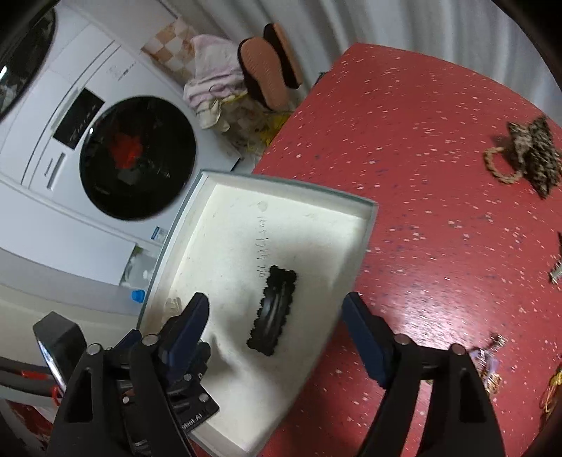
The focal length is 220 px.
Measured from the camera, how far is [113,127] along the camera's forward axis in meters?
0.503

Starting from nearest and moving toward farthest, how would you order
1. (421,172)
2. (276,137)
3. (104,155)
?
(421,172)
(276,137)
(104,155)

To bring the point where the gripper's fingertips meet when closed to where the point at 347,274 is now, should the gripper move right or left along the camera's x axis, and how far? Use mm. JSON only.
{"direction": "right", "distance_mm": 60}

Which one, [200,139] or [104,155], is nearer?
[104,155]

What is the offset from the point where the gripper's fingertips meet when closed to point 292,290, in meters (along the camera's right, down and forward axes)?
(0.013, 0.007, 0.057)

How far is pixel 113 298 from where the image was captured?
2.316ft

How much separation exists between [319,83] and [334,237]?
0.822 ft

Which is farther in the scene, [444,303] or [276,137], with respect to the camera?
[276,137]

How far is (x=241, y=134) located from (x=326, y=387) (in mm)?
1113

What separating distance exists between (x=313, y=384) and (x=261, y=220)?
170mm

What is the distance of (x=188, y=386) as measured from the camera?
12.4cm

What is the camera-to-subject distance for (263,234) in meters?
0.219

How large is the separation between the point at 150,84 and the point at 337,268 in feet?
2.767

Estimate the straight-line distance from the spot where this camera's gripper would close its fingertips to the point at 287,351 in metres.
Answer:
0.077

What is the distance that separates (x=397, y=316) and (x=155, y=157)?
86.6 centimetres

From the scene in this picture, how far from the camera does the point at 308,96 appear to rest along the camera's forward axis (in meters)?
0.263

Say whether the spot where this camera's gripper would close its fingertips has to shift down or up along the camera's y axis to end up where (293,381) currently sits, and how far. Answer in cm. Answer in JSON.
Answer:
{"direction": "down", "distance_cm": 8.9}

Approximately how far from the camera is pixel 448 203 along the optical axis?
0.497 ft

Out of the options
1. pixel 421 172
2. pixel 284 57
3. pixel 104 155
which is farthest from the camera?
pixel 104 155

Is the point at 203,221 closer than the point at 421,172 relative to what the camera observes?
No

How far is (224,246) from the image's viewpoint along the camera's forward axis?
0.237m

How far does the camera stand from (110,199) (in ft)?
2.033

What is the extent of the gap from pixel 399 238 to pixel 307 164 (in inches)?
4.99

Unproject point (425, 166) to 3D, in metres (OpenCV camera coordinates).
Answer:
(0.150, -0.074, 0.170)

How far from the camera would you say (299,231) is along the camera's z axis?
8.03 inches

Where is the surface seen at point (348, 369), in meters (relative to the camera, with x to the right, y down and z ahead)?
(0.061, 0.108, 0.151)

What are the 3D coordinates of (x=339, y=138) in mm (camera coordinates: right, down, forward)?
(73, -117, 221)
